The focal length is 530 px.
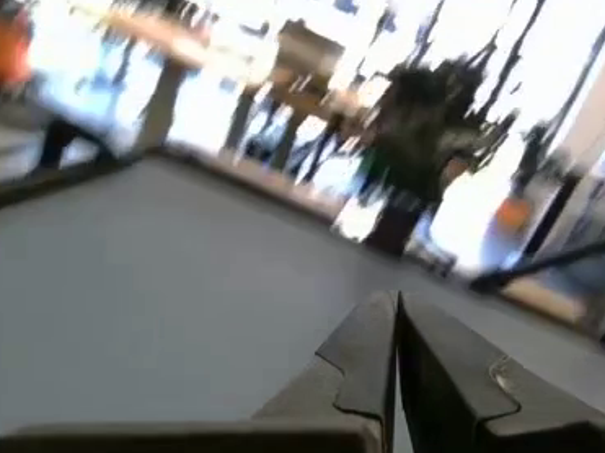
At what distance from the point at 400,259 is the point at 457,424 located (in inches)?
27.05

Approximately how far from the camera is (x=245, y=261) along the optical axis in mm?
563

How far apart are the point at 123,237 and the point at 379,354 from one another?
475 millimetres

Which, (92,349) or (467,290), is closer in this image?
(92,349)

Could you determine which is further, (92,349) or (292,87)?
(292,87)

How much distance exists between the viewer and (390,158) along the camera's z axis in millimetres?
617

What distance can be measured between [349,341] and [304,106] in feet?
7.748

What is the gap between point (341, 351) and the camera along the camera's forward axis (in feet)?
0.252

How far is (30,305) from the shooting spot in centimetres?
37.6

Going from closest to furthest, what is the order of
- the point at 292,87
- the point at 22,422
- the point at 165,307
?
the point at 22,422, the point at 165,307, the point at 292,87

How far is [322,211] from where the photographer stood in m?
0.794

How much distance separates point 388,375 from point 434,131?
547mm

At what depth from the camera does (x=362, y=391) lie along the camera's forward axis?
0.211 ft

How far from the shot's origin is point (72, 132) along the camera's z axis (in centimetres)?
66.1

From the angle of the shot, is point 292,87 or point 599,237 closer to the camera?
point 599,237

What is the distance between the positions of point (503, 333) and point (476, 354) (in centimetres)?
61.8

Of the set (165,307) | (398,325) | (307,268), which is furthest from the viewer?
(307,268)

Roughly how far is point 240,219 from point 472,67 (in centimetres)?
33.0

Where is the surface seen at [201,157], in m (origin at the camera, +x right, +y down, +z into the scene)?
(-0.151, -0.105, 0.816)

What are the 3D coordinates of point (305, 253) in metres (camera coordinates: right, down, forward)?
(0.005, 0.033, 0.650)

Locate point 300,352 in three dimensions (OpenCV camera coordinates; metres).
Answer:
(0.000, 0.106, 0.443)

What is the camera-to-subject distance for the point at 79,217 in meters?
0.520

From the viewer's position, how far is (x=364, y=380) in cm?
6.8
